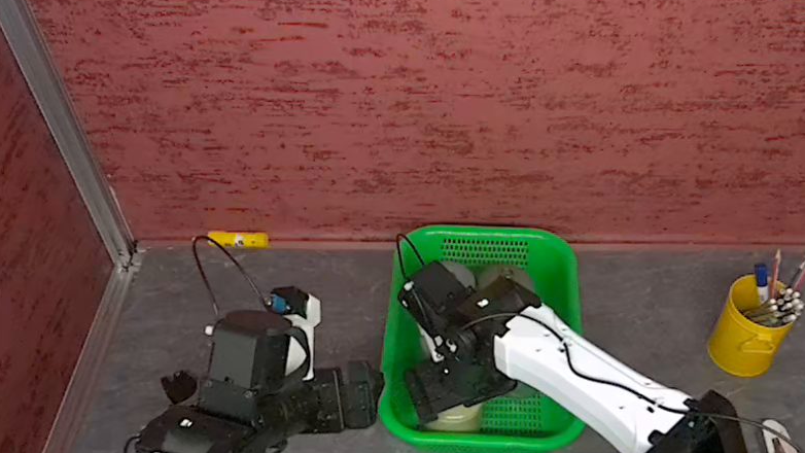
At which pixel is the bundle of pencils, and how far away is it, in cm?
(777, 304), 94.1 cm
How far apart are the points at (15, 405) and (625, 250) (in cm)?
93.4
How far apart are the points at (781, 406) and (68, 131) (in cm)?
108.3
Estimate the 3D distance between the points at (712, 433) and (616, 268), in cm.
65.3
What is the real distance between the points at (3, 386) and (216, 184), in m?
0.42
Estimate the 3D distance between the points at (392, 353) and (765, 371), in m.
0.55
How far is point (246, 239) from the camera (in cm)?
125.4
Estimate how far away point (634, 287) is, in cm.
118.8
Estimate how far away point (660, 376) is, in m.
1.08
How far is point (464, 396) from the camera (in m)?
0.86
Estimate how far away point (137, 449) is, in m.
0.56
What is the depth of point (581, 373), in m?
0.64
